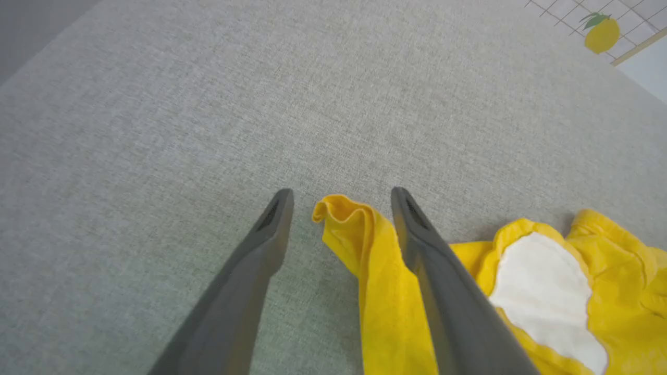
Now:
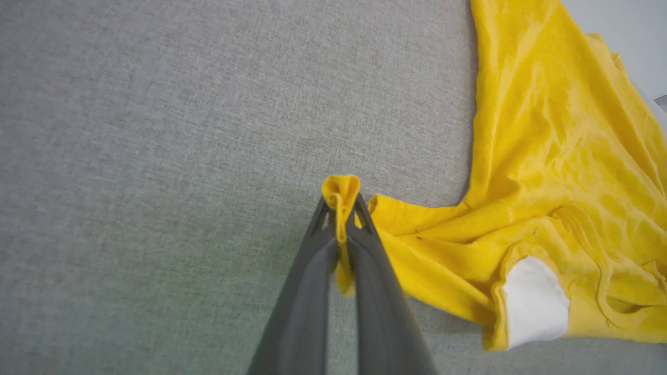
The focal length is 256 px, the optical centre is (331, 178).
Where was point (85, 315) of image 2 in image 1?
out of view
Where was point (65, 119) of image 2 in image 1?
[166, 303]
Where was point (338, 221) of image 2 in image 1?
moved
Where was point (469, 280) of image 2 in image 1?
out of view
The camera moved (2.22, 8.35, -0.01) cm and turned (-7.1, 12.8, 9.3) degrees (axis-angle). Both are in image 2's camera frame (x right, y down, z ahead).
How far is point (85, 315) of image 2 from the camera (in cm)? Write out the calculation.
In image 1: out of view, so can't triangulate
Depth ≈ 9.2 cm
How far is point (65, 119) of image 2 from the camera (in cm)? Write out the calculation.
In image 1: (166, 303)
Lens distortion: too large to triangulate
Depth ≈ 10.4 cm
